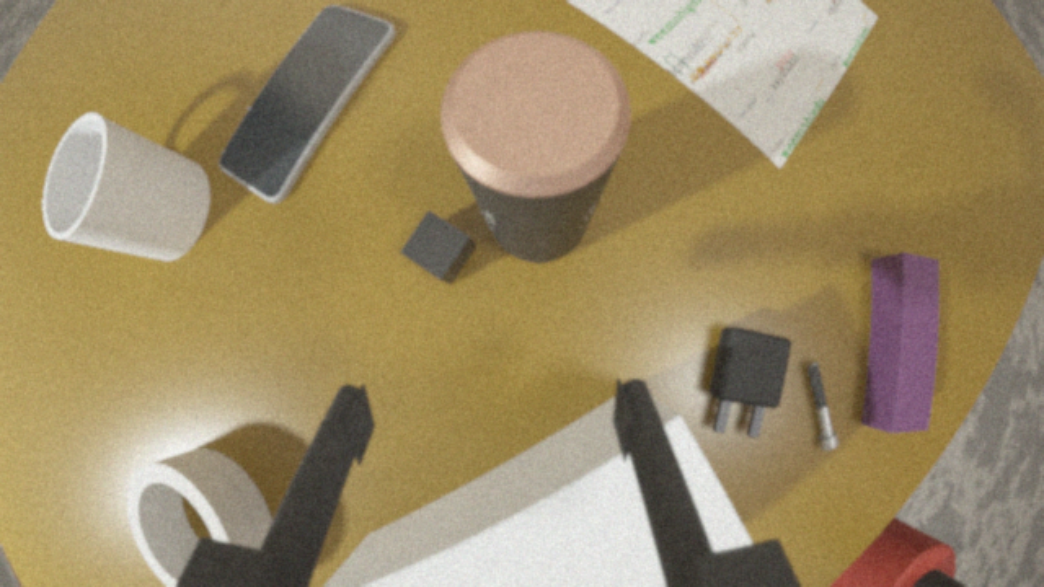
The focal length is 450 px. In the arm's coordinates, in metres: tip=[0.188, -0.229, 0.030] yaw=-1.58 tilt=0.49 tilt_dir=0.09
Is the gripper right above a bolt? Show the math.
Bolt: at (821, 408)
Spot straight below the gripper: (512, 372)
Gap right in the image ≈ 0.183 m
Gap up in the image ≈ -0.032 m
Image right, in the arm's axes = (cos(yaw), sin(yaw)) = (cos(-1.58), sin(-1.58)) = (-0.009, -1.000)
Image up, in the arm's axes = (-sin(yaw), cos(yaw)) = (1.000, -0.009)
Move = gap right × image right + gap up × image up = 0.183 × (-0.009, -1.000) + (-0.032) × (1.000, -0.009) = (-0.034, -0.183) m
Target = tip + move = (0.188, -0.229) + (-0.034, -0.183) = (0.154, -0.412) m
Length of the move = √((-0.034)² + (-0.183)²) = 0.186 m
Lined up (within 0.02 m)? 0.186 ≥ 0.02, so no
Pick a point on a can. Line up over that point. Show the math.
Can: at (535, 137)
Spot straight below the gripper: (512, 372)
Gap right in the image ≈ 0.016 m
Gap up in the image ≈ 0.073 m
Image right, in the arm's axes = (cos(yaw), sin(yaw)) = (cos(-1.58), sin(-1.58)) = (-0.009, -1.000)
Image up, in the arm's axes = (-sin(yaw), cos(yaw)) = (1.000, -0.009)
Move = gap right × image right + gap up × image up = 0.016 × (-0.009, -1.000) + 0.073 × (1.000, -0.009) = (0.073, -0.017) m
Target = tip + move = (0.188, -0.229) + (0.073, -0.017) = (0.261, -0.246) m
Length of the move = √(0.073² + (-0.017)²) = 0.075 m
Lined up already (within 0.02 m)? 0.075 ≥ 0.02, so no
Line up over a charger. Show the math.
Charger: at (749, 374)
Spot straight below the gripper: (512, 372)
Gap right in the image ≈ 0.126 m
Gap up in the image ≈ -0.005 m
Image right, in the arm's axes = (cos(yaw), sin(yaw)) = (cos(-1.58), sin(-1.58)) = (-0.009, -1.000)
Image up, in the arm's axes = (-sin(yaw), cos(yaw)) = (1.000, -0.009)
Move = gap right × image right + gap up × image up = 0.126 × (-0.009, -1.000) + (-0.005) × (1.000, -0.009) = (-0.006, -0.126) m
Target = tip + move = (0.188, -0.229) + (-0.006, -0.126) = (0.182, -0.355) m
Length of the move = √((-0.006)² + (-0.126)²) = 0.126 m
Lined up already (within 0.02 m)? 0.126 ≥ 0.02, so no
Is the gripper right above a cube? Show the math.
Cube: at (439, 248)
Spot straight below the gripper: (512, 372)
Gap right in the image ≈ -0.033 m
Gap up in the image ≈ 0.064 m
Image right, in the arm's axes = (cos(yaw), sin(yaw)) = (cos(-1.58), sin(-1.58)) = (-0.009, -1.000)
Image up, in the arm's axes = (-sin(yaw), cos(yaw)) = (1.000, -0.009)
Move = gap right × image right + gap up × image up = -0.033 × (-0.009, -1.000) + 0.064 × (1.000, -0.009) = (0.064, 0.032) m
Target = tip + move = (0.188, -0.229) + (0.064, 0.032) = (0.252, -0.197) m
Length of the move = √(0.064² + 0.032²) = 0.072 m
Lined up (within 0.02 m)? 0.072 ≥ 0.02, so no
